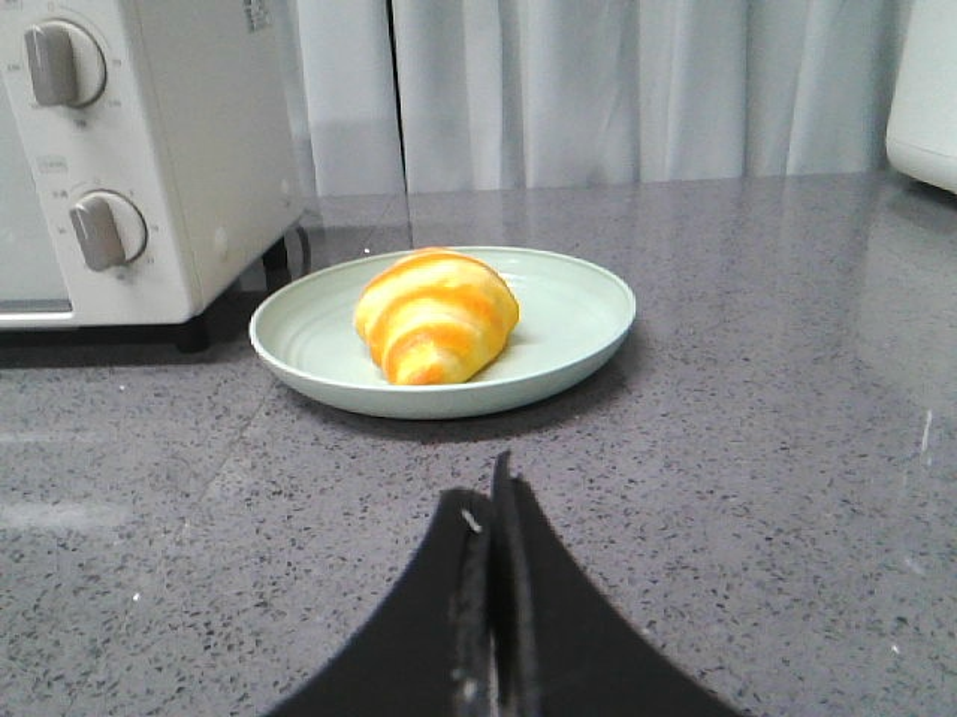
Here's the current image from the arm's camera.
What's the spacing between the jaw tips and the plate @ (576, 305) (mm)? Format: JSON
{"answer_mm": 313}

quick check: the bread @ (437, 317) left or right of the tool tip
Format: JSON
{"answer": "left"}

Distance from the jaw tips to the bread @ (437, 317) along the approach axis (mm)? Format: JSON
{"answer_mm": 224}

